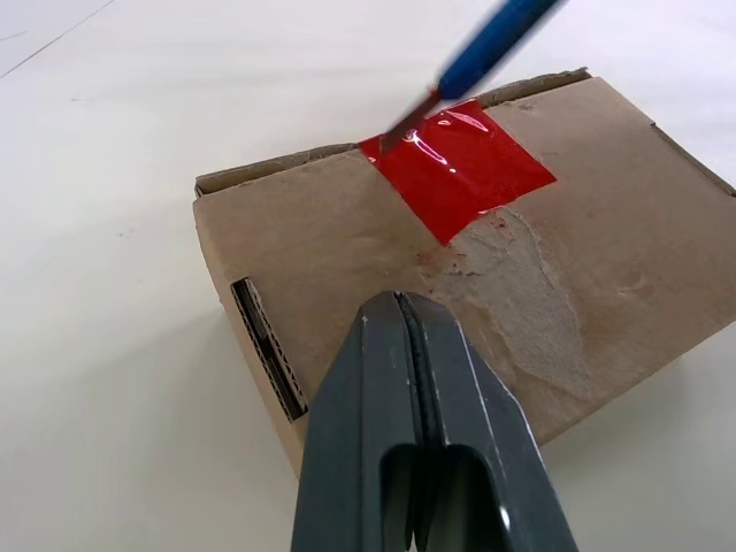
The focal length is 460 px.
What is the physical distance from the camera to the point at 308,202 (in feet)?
0.385

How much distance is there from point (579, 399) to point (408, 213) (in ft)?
0.198

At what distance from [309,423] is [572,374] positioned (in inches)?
2.66

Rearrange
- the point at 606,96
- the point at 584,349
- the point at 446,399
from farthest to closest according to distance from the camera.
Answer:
the point at 606,96, the point at 584,349, the point at 446,399

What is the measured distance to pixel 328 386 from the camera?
0.066m

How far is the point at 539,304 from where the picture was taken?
0.111 metres

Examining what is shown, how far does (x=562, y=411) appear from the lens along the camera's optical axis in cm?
9.7

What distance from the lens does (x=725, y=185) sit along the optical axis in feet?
0.450

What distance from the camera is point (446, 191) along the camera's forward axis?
0.126m

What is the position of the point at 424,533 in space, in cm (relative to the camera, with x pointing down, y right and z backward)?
(3.7, 0.8, -6.5)

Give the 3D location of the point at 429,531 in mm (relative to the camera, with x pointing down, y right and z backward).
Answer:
(36, 9, -64)

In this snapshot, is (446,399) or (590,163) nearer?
(446,399)

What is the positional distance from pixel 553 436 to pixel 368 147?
0.089m

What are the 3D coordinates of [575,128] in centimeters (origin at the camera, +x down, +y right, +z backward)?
(-4.9, 6.7, -14.6)

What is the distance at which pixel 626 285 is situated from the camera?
0.116 meters

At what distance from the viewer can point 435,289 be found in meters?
0.110

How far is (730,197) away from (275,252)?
135mm

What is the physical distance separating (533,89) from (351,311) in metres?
0.108

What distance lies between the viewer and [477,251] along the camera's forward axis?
0.383ft

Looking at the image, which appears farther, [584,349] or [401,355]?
[584,349]

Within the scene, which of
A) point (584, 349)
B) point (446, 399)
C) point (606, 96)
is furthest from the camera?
point (606, 96)

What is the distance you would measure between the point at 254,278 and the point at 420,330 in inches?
1.81
